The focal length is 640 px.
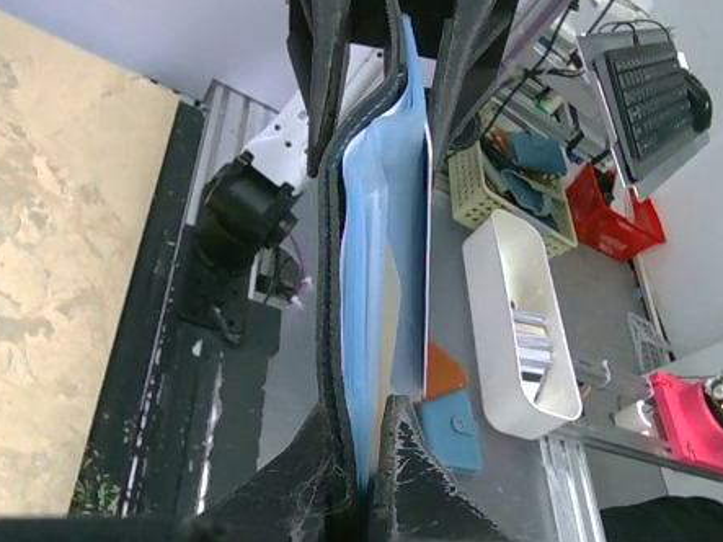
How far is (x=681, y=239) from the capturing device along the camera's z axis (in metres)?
3.052

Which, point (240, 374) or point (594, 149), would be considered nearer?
point (240, 374)

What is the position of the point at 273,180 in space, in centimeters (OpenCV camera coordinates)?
(-8.2, -8.5, 61.1)

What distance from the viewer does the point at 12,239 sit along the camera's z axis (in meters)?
0.613

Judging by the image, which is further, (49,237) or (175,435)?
(49,237)

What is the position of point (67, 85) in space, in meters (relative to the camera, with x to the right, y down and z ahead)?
(-0.338, -0.213, 0.763)

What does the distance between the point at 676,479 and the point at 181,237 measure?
233.6 cm

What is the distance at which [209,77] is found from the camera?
89.2 cm

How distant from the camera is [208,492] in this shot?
0.560 meters

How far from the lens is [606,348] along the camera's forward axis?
8.572ft

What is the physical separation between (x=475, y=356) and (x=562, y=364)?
116mm

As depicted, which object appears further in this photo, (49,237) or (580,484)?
(580,484)

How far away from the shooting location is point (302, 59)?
8.83 inches

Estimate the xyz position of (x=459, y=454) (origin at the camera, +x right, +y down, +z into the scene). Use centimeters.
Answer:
(11.3, 21.1, 71.4)

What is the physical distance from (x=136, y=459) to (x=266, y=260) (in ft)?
0.914

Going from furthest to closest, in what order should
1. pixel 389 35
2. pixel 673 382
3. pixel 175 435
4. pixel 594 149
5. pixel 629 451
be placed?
pixel 594 149, pixel 673 382, pixel 629 451, pixel 175 435, pixel 389 35

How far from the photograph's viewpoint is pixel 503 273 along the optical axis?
2.813 feet

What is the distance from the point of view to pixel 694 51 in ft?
8.448

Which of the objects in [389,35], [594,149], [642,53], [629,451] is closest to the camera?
[389,35]

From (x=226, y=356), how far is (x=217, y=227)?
0.431 ft

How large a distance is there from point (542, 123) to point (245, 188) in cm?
98.8

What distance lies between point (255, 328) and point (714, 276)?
2.720m

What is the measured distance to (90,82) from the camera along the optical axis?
30.89 inches
